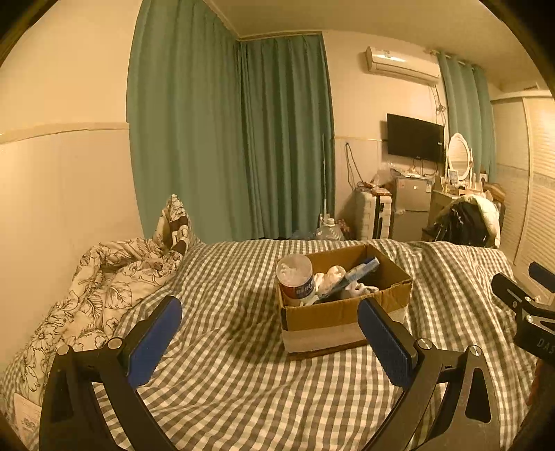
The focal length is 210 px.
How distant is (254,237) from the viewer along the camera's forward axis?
8.165 ft

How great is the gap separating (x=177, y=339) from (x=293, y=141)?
7.049 ft

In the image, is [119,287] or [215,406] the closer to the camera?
[215,406]

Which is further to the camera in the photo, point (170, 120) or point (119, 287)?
point (170, 120)

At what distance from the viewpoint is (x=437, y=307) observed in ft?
1.038

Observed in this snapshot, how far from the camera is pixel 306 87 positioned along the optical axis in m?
1.847

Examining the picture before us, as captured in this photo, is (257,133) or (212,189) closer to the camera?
(212,189)

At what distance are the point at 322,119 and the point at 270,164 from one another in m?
0.758

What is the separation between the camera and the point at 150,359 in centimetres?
6.8

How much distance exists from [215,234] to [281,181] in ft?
3.521

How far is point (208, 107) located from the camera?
1.272m

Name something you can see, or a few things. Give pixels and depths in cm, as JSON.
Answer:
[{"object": "pillow", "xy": [174, 227], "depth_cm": 57.9}, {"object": "curtain", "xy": [238, 138], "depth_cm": 197.9}, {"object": "bed", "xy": [222, 374], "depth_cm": 29.9}, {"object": "crumpled floral quilt", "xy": [97, 277], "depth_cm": 46.1}, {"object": "bottle", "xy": [295, 279], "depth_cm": 34.4}, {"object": "blue-and-white tube", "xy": [357, 272], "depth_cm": 39.0}]

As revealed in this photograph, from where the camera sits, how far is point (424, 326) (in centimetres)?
29.0

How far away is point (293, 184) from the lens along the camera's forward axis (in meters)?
2.256

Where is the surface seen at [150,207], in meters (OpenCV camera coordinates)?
(-0.531, -0.133, 0.840)

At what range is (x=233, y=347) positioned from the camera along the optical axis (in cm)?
35.0

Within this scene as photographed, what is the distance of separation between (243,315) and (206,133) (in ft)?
4.207

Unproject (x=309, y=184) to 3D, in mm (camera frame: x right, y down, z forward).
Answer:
(430, -577, 2230)
